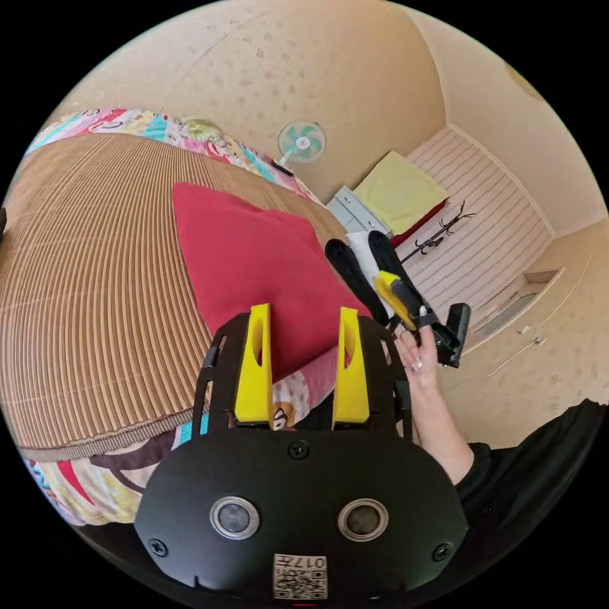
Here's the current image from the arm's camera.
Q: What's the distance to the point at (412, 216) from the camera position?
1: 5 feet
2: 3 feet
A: 1
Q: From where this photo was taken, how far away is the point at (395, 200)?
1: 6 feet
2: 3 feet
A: 1
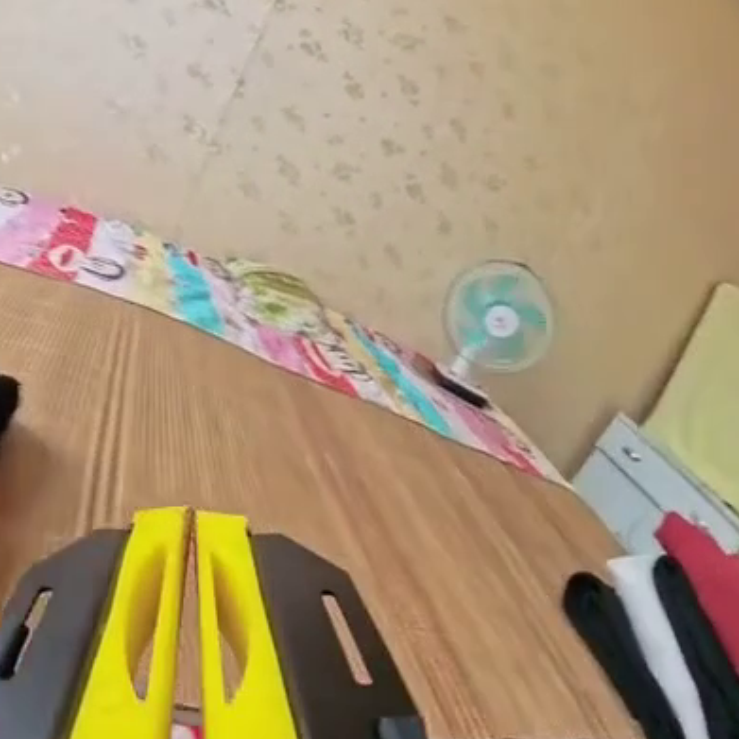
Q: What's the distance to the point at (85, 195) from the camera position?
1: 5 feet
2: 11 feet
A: 1
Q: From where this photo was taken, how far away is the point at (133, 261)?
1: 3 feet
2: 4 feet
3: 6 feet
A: 2
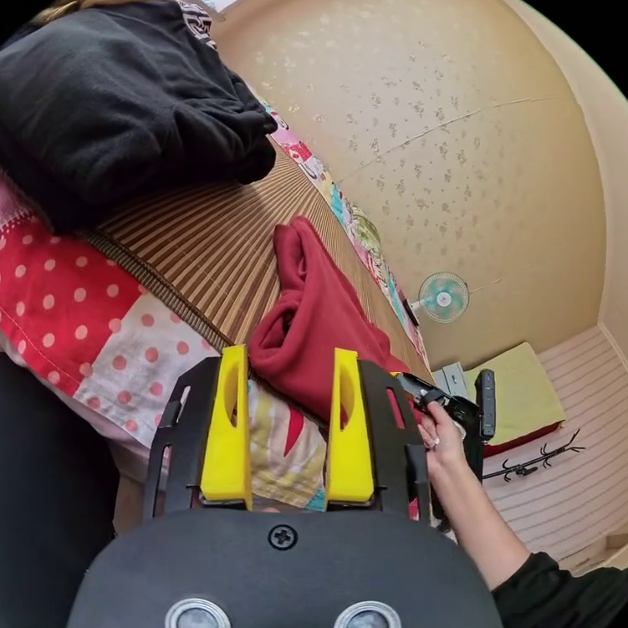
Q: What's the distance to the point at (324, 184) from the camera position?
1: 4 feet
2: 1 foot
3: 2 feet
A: 1
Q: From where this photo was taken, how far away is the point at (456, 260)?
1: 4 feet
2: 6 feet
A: 2
